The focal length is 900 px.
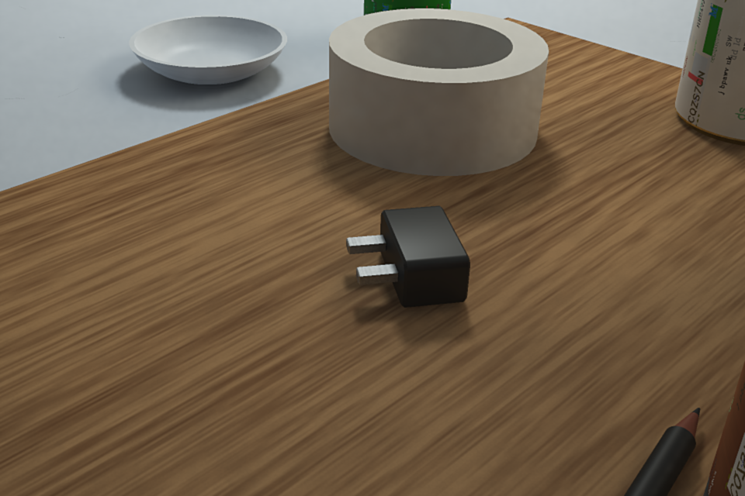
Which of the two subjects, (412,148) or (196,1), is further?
(196,1)

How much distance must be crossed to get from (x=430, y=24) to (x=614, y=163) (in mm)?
127

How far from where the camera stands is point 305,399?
30.1cm

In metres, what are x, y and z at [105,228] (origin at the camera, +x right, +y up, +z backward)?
(-0.115, 0.009, -0.391)

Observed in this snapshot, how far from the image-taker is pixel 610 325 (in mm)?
340

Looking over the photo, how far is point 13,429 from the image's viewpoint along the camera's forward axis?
285 millimetres

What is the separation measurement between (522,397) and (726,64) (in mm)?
250

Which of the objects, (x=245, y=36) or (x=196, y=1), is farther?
(x=196, y=1)

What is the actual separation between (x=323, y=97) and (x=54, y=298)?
0.736 feet

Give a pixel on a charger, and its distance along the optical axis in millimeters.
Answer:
(417,256), 338 millimeters

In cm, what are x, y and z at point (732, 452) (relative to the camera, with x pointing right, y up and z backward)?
(8.0, -4.5, -20.0)

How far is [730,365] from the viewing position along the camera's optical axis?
12.67 inches

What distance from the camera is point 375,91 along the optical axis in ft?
1.404

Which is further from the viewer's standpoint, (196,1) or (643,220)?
(196,1)

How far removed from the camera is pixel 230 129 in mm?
480

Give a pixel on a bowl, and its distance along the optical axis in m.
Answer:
(208, 47), 0.574 m

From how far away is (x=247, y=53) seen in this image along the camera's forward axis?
1.862 ft

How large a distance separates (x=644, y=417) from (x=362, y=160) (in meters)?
0.206

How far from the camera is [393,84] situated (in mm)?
421
